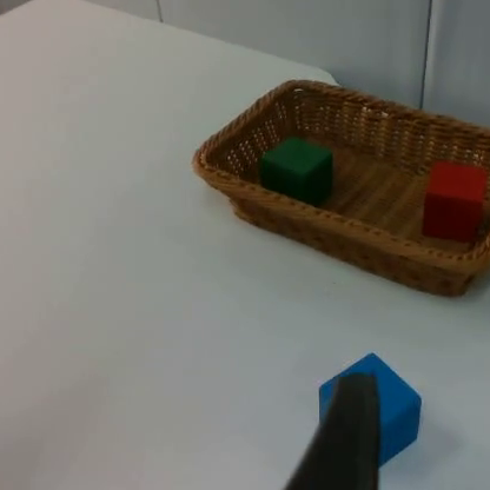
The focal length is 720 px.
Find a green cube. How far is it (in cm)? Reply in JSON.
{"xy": [298, 169], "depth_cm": 64.6}
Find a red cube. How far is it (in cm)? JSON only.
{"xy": [452, 216], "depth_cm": 62.5}
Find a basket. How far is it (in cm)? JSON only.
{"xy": [386, 143], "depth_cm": 73.2}
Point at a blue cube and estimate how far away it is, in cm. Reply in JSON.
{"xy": [399, 401], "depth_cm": 47.3}
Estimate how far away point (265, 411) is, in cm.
52.3
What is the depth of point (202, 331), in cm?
58.2
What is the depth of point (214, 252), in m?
0.65
